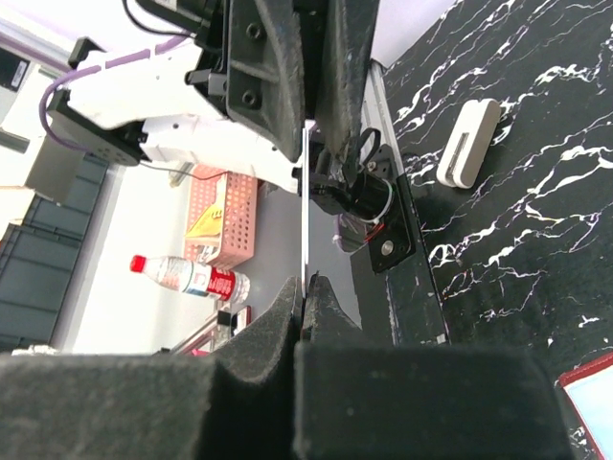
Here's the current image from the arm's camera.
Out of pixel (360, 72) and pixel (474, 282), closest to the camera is pixel (360, 72).
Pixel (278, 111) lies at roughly 16.4 centimeters from the camera.
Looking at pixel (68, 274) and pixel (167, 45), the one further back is pixel (68, 274).
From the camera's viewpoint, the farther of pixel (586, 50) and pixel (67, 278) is pixel (67, 278).
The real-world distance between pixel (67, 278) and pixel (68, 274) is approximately 2.1 centimeters.
